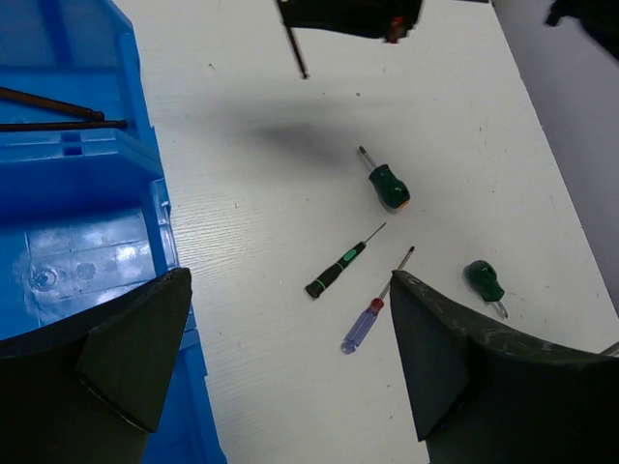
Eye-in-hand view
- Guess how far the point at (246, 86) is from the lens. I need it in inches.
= 18.4
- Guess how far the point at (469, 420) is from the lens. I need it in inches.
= 3.1
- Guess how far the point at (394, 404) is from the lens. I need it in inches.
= 17.6
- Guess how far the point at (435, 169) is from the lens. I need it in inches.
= 22.2
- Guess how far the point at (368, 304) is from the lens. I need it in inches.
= 18.2
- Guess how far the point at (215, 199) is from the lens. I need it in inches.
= 16.5
